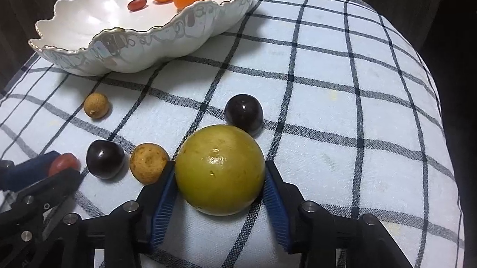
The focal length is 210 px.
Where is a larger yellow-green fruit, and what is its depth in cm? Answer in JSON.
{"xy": [219, 166], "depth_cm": 9.0}
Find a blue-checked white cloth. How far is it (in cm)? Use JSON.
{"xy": [348, 97], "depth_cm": 15.6}
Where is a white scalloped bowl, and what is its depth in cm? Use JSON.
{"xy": [71, 41], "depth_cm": 22.4}
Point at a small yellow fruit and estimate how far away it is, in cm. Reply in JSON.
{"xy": [148, 160], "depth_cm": 11.6}
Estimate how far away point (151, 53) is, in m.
0.153
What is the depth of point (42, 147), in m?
0.149
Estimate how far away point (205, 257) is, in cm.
9.5
